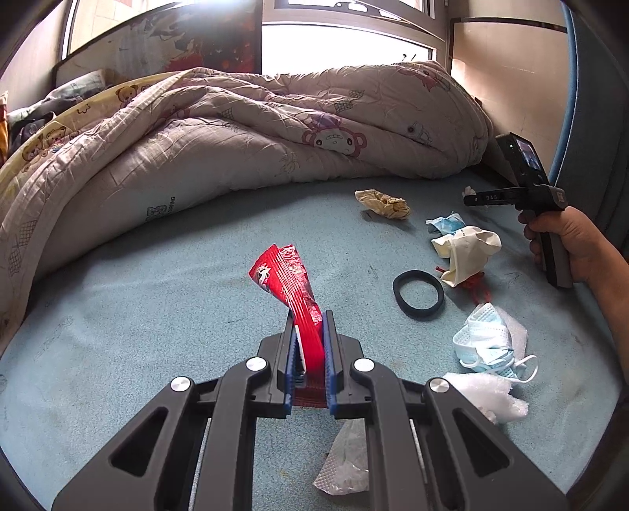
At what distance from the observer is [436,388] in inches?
2.49

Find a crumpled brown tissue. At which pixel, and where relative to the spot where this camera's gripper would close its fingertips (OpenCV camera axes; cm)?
(383, 202), offset (9.8, -11.6, 18.2)

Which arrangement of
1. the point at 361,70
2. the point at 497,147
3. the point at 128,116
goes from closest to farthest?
1. the point at 128,116
2. the point at 361,70
3. the point at 497,147

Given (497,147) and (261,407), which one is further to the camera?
(497,147)

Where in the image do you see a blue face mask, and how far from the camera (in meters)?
(485, 342), 0.136 meters

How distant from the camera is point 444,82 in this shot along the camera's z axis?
1.028 ft

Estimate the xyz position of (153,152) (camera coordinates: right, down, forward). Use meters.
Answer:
(-0.212, -0.147, 0.251)

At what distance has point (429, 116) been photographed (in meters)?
0.339

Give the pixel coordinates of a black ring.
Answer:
(418,295)

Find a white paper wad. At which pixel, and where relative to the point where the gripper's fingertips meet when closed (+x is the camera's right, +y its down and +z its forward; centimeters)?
(466, 251), offset (14.4, -4.5, 6.2)

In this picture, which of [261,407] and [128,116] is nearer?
[261,407]

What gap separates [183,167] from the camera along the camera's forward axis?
27.1cm

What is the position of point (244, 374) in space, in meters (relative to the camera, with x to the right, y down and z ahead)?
(-0.023, 0.038, 0.073)

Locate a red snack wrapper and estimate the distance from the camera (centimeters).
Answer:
(286,282), 12.8 centimeters

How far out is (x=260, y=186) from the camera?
36.0 centimetres

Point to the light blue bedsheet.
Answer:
(157, 295)

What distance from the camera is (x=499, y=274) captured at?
9.02 inches

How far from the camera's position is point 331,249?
261 millimetres

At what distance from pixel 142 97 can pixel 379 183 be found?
438 mm

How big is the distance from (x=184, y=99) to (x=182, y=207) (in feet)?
0.596

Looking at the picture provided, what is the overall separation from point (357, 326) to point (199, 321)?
0.129 m

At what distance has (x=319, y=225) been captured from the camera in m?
0.298

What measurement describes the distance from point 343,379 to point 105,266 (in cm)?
31.2
